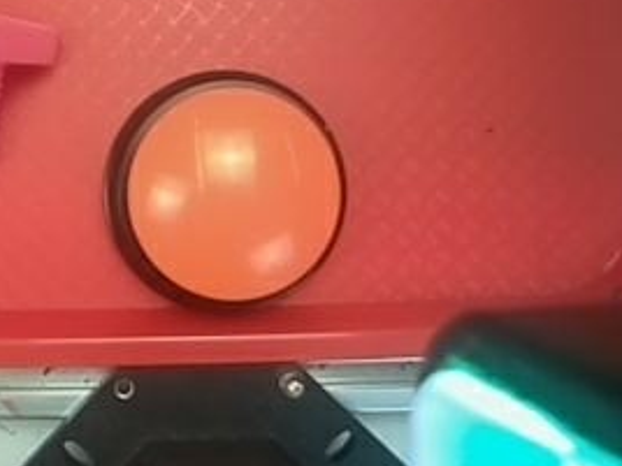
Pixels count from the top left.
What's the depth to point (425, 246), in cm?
About 31.2cm.
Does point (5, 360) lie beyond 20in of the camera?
No.
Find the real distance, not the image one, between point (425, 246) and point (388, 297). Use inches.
About 1.0in.
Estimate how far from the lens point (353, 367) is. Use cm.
About 30.9cm.
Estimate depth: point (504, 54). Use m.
About 0.318m.
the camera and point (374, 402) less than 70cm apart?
Yes.
